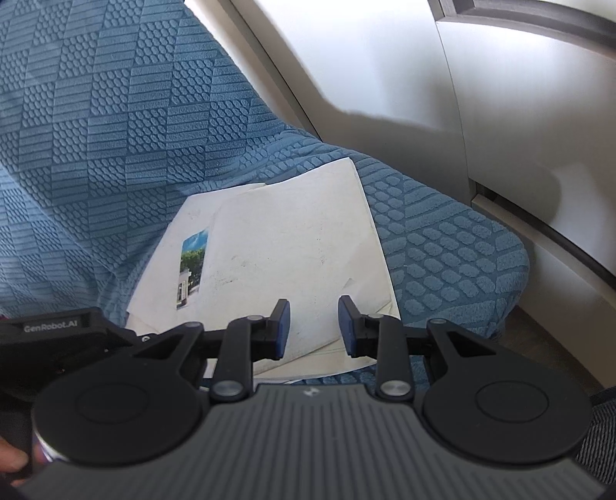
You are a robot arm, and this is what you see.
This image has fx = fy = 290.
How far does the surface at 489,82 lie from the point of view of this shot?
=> Maybe 16.8 cm.
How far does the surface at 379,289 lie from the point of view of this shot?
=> Maybe 16.4 cm.
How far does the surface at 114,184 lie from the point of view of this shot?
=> Maybe 29.1 cm.
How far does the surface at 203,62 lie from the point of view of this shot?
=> Maybe 26.5 cm.
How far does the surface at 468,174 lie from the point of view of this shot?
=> Maybe 28.1 cm.
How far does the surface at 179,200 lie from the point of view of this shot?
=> Maybe 34.7 cm.
